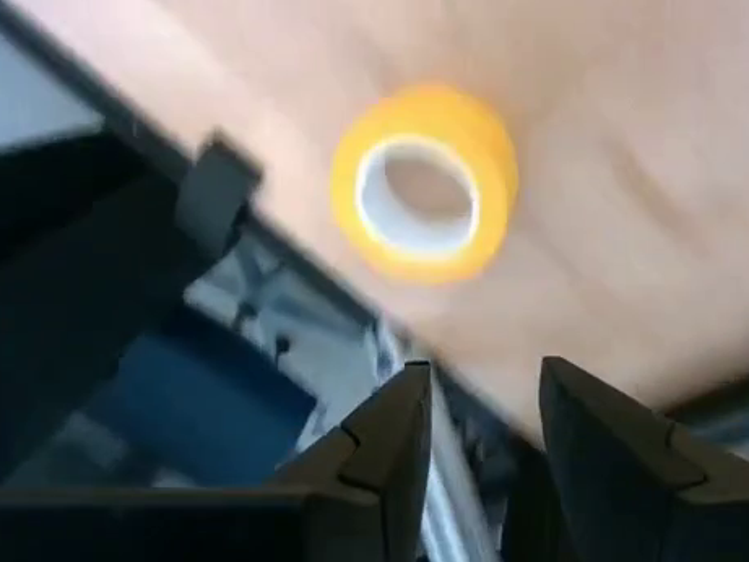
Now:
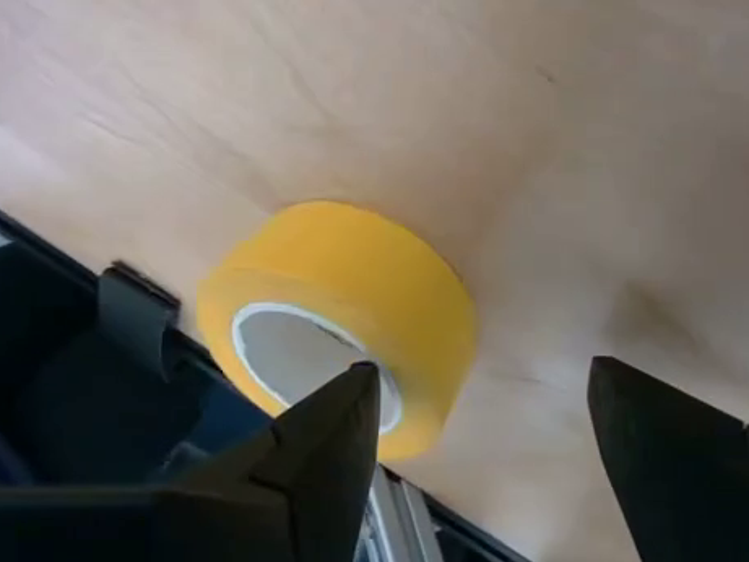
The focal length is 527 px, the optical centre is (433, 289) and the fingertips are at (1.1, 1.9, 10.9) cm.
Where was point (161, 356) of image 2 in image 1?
[227, 227]
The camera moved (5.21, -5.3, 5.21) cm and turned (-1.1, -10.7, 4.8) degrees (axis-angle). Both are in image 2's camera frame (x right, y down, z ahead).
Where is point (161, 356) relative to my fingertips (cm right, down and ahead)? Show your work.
Match in image 1: (227, 227)
Lens distortion: small
Without the rotation = (227, 227) rotated by (1.1, 10.7, -4.8) degrees = (329, 233)
Parallax in x = 329 - 161 = 168 px
Pixels from centre = 329 - 433 = -104 px
Depth = (focal length * move right - pixels from centre * move ahead) / parallax = (527 * 5.21 - (-104) * 5.21) / 168 = (2745.67 - (-541.84)) / 168 = 3287.51 / 168 = 19.6 cm
Right of the camera = (x - centre x) * depth / focal length = (161 - 433) * 19.6 / 527 = -10.1 cm
Down from the camera = (y - centre y) * depth / focal length = (356 - 289) * 19.6 / 527 = 2.5 cm
From the fingertips = (right, down, depth) - fingertips = (-10.1, 2.5, 19.6) - (1.1, 1.9, 10.9) = (-11.2, 0.6, 8.7) cm
Between the fingers? no
